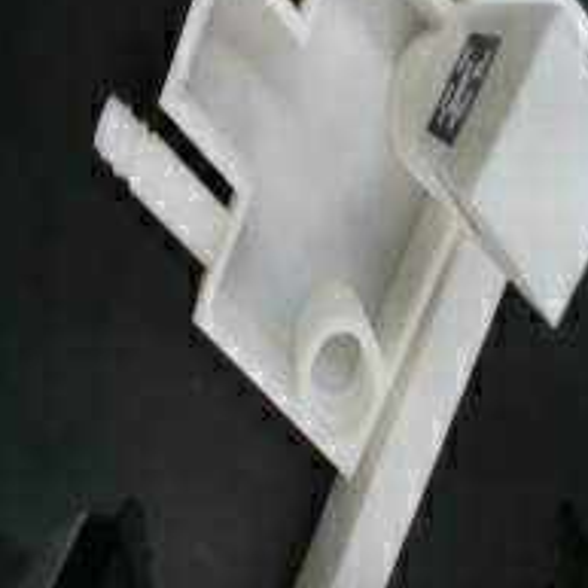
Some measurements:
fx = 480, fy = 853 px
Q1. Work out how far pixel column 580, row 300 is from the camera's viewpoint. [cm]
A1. I'd say 21.6 cm.

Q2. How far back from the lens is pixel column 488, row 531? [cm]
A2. Around 23.3 cm.

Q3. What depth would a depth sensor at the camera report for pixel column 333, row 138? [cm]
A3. 19.2 cm from the camera.

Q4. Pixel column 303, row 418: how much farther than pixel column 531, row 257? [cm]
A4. Pixel column 303, row 418 sits 6.8 cm further back.

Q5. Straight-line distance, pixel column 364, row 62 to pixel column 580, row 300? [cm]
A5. Straight line: 12.0 cm.

